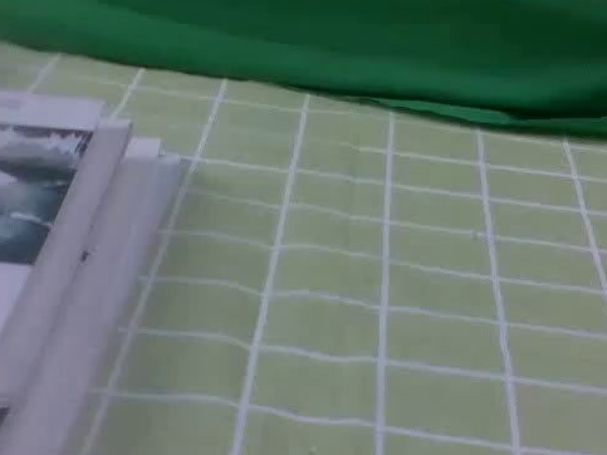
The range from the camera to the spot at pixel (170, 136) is 0.60 m.
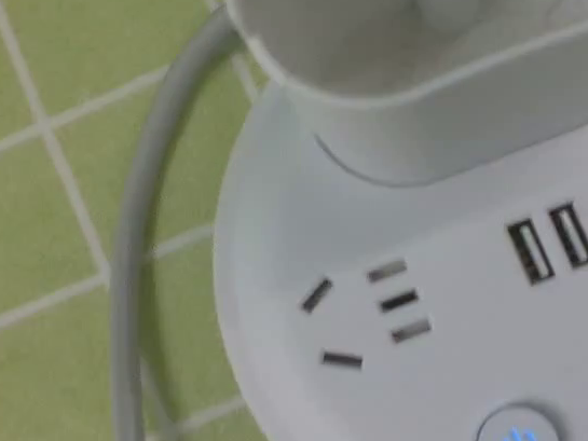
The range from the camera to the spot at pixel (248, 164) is 0.20 m.
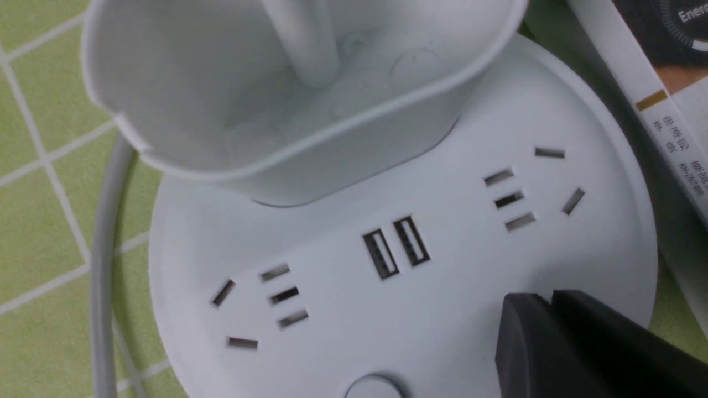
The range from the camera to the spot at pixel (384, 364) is 0.12 m.
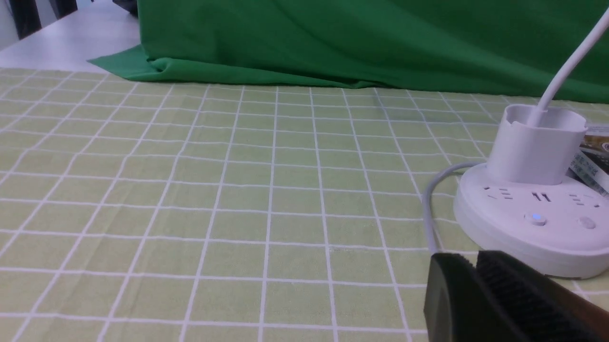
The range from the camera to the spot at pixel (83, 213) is 0.36 m.
